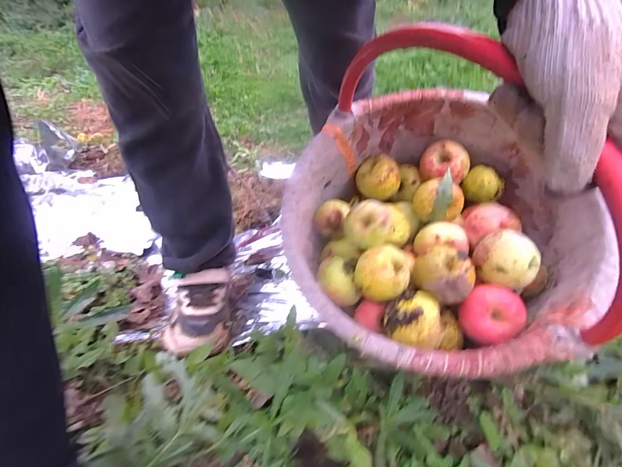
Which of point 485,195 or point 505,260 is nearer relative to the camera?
point 505,260

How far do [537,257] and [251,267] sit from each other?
50.3 centimetres

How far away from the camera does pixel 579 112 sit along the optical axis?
189 millimetres

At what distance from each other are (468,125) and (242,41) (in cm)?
229.6

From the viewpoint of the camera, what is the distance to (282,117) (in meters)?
1.40

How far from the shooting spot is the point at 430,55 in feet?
5.47

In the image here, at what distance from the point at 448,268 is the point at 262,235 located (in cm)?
44.1

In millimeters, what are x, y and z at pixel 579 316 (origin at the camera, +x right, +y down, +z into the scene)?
(269, 83, 329)

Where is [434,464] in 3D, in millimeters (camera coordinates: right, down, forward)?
(128, 238, 339)

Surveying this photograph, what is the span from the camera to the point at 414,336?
35.3 centimetres

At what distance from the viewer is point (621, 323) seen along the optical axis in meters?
0.26

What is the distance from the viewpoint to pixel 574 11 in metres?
0.18

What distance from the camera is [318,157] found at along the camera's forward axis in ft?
1.51

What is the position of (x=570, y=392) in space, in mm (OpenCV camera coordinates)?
(321, 196, 407)

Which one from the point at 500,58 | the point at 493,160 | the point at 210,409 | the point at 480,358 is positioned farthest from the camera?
the point at 493,160

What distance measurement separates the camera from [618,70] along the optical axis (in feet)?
0.59

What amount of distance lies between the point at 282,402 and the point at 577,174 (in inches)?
13.64

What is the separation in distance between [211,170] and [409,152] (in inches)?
12.73

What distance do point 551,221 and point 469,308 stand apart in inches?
7.43

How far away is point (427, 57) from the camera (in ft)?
5.44

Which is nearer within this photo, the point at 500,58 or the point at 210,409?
the point at 500,58

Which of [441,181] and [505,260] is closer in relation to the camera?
[505,260]

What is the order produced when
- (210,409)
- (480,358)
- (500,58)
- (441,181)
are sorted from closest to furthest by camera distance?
(500,58) < (480,358) < (210,409) < (441,181)
